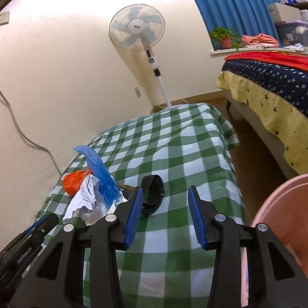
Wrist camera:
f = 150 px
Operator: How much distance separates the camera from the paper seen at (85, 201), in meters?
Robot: 0.190 meters
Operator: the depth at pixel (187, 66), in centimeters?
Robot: 120.1 centimeters
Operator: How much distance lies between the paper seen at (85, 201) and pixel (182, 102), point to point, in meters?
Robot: 1.396 meters
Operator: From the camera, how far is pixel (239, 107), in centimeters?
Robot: 69.1 centimeters
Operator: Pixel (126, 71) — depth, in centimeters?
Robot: 104.6 centimeters
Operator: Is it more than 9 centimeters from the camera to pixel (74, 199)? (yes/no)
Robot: yes
